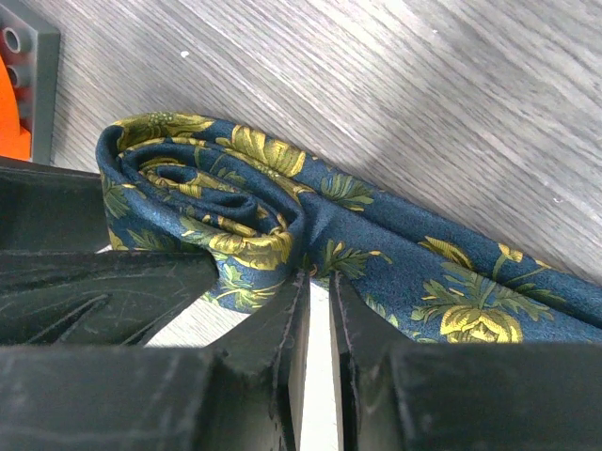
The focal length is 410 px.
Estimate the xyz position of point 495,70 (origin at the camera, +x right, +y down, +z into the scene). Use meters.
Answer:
(0.052, -0.041, 0.105)

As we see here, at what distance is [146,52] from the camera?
157 mm

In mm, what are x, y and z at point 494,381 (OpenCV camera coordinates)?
(15, 12, 31)

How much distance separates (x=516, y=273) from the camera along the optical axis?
0.118m

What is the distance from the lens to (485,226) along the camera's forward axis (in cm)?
12.3

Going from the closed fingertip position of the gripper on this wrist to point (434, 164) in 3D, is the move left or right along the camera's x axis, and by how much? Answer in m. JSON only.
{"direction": "right", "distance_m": 0.034}

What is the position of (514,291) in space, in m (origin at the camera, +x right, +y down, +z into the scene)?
(0.064, 0.020, 0.117)

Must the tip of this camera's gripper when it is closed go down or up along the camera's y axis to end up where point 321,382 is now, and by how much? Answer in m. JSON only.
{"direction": "down", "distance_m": 0.053}

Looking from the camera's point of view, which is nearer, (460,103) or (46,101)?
(460,103)

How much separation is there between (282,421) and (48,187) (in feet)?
0.393

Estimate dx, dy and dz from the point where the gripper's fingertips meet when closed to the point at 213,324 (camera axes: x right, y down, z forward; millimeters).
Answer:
(-50, 30, 57)

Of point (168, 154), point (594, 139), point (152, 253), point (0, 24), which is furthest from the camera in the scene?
point (0, 24)

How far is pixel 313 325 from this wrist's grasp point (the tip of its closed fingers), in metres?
0.034

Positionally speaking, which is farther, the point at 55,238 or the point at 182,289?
the point at 55,238

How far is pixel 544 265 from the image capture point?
0.115 m

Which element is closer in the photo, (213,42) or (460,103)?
(460,103)

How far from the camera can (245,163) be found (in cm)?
14.2

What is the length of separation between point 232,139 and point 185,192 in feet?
0.089

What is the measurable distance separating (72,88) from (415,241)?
0.160 m

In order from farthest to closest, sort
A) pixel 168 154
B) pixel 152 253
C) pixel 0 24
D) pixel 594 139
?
pixel 0 24 > pixel 168 154 > pixel 152 253 > pixel 594 139

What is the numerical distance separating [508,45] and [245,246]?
0.294 ft

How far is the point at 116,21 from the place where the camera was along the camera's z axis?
157 millimetres

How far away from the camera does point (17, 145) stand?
0.627 feet

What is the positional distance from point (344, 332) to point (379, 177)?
6.2 centimetres

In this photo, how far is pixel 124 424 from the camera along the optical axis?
3.0cm

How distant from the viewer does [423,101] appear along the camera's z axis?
0.384ft

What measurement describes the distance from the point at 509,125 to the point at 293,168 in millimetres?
69
